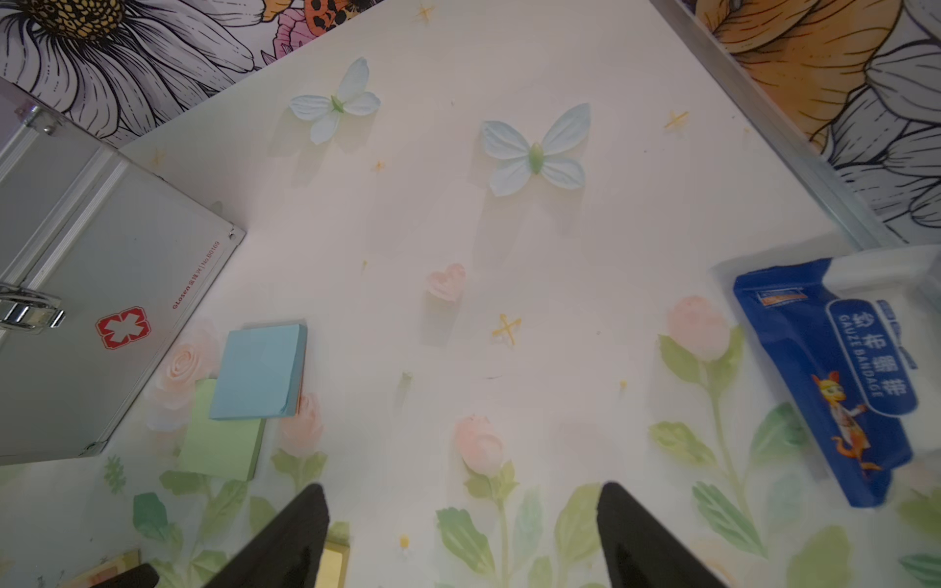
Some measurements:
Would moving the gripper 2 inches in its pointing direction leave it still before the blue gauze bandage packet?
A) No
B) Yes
B)
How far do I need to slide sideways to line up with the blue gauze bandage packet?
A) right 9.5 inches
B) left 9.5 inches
A)
